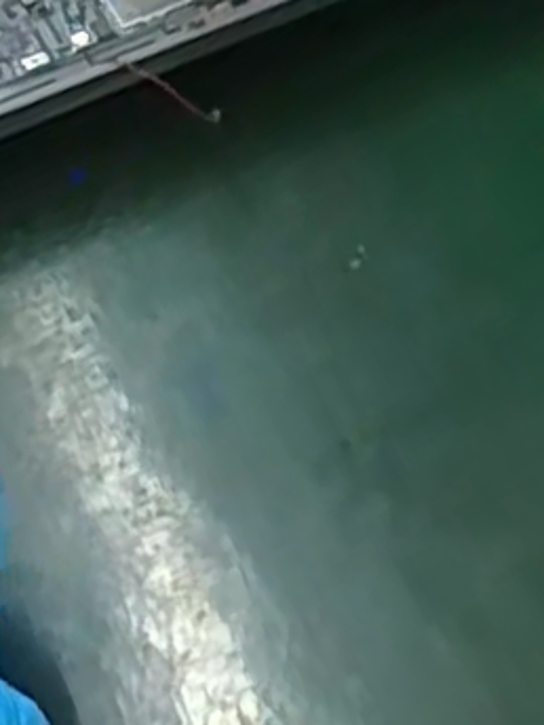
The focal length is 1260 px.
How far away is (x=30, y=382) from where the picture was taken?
269mm

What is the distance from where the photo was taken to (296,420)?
0.256m

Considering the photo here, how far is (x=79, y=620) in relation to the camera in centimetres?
23.7

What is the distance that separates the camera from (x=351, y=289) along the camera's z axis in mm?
273

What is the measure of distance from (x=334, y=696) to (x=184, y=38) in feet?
0.488

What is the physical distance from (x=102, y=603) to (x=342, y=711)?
48 mm

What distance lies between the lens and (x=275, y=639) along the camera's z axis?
0.766ft

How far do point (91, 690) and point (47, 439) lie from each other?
0.174 ft

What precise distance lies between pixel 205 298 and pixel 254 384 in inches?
0.99

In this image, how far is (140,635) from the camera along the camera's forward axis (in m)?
0.235

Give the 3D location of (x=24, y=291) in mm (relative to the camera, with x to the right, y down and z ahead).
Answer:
(-56, -16, 281)

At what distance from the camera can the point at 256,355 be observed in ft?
0.869

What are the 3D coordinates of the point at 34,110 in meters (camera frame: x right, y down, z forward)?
(-0.054, -0.057, 0.279)

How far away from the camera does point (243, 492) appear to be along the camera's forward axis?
250 mm

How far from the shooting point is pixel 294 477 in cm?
25.0

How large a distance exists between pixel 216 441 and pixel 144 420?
0.016m

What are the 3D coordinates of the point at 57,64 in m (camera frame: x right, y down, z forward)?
(-0.050, -0.070, 0.287)

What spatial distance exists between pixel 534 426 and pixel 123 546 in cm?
8.4
